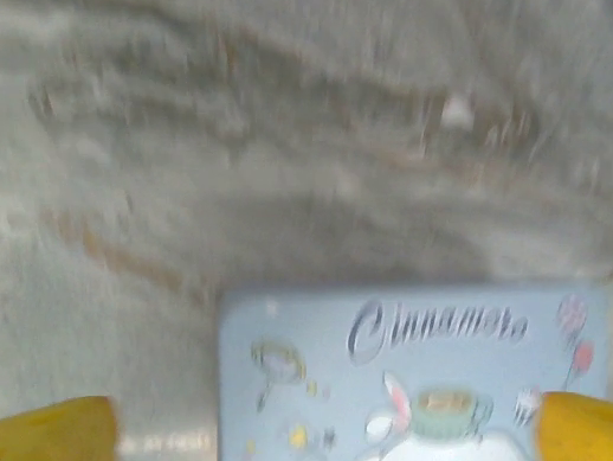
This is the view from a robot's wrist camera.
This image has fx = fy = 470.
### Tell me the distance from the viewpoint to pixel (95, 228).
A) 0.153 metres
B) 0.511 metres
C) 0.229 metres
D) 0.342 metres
C

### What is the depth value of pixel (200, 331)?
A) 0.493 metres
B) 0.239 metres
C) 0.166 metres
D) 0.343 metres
B

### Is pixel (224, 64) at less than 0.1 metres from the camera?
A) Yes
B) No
B

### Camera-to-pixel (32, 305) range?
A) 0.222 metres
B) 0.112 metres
A

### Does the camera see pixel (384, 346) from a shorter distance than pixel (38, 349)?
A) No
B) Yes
B

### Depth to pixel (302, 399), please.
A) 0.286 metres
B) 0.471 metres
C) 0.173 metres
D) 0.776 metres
C

